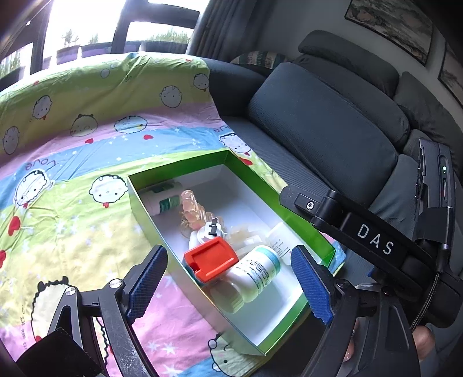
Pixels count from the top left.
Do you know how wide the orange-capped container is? 1.4 in
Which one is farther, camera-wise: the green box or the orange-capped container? the green box
